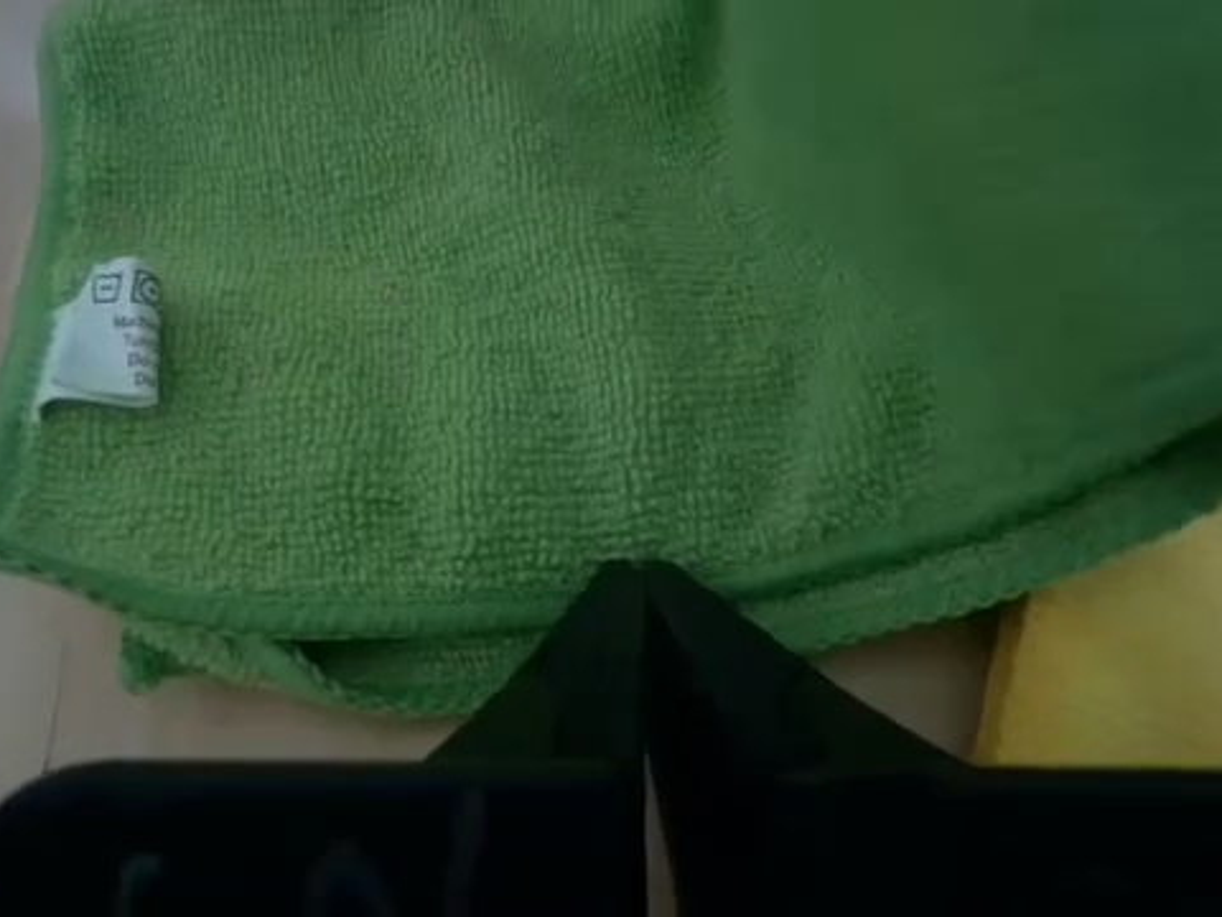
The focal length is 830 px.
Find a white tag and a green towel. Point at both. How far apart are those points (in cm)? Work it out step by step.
White tag: at (108, 322), depth ≈ 12.5 cm
Green towel: at (833, 301), depth ≈ 13.0 cm
Offset across the image ≈ 11.2 cm
Depth offset = 13.0 − 12.5 = 0.5 cm
Straight-line distance = √(offset across the image² + depth offset²) = √(11.2² + 0.5²) = 11.2 cm
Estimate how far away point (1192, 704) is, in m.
0.096
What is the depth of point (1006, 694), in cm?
9.9
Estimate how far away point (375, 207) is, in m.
0.143
